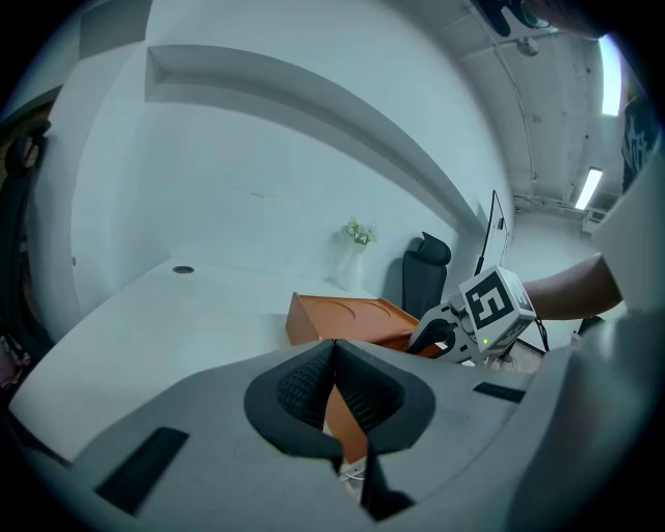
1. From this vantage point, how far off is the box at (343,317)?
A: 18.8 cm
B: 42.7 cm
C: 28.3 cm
C
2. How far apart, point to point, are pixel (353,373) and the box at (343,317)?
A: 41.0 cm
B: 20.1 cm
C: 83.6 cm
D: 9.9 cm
B
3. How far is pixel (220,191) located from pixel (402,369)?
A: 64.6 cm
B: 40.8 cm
A
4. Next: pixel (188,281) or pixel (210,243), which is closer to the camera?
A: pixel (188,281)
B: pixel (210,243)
A
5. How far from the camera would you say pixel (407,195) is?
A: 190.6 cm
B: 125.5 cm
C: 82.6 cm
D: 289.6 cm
C
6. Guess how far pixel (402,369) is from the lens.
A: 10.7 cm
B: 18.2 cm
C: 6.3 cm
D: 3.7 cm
C
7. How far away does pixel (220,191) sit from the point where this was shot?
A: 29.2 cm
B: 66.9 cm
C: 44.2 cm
C
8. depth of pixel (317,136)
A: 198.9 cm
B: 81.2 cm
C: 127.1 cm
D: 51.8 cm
D
